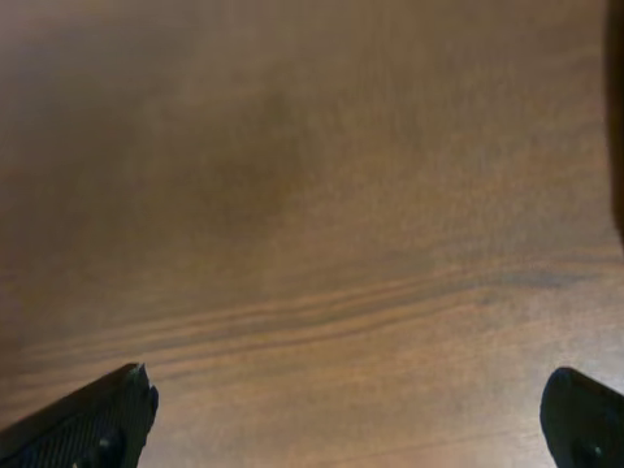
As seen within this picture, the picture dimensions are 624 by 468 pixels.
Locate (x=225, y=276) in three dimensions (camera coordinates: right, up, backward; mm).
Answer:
(-57, -28, -288)

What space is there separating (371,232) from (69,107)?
253 mm

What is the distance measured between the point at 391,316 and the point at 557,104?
17.4cm

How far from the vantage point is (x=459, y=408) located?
0.793ft

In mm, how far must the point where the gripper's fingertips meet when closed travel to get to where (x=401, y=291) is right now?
173

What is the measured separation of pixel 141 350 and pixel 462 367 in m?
0.209

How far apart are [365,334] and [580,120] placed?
0.193 metres

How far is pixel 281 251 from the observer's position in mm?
282

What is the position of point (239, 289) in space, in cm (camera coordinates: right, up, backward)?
(-4.7, -3.7, -28.4)

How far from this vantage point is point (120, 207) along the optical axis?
0.314m

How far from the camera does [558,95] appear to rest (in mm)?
260

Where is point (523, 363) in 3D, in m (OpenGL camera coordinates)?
(0.125, -0.076, -0.238)

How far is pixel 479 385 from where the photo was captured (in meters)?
0.241

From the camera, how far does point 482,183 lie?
261mm

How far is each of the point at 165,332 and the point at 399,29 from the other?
26.3 cm

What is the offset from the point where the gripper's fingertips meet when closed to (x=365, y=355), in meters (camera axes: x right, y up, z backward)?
(0.026, -0.041, -0.164)

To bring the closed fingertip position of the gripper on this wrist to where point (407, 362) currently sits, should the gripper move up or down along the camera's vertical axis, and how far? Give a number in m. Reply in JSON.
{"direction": "down", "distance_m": 0.043}

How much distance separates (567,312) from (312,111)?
0.209 metres

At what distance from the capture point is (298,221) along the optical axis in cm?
28.3

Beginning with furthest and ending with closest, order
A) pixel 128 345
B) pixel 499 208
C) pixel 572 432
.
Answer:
pixel 128 345 → pixel 499 208 → pixel 572 432

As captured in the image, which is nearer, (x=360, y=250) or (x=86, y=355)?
(x=360, y=250)

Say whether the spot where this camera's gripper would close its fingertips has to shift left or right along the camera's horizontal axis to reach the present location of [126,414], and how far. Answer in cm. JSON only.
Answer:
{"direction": "left", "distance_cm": 4.5}

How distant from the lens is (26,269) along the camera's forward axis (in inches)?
12.68

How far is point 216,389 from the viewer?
0.905 ft

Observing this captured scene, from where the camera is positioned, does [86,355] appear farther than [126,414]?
Yes

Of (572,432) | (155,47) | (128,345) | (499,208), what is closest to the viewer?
(572,432)
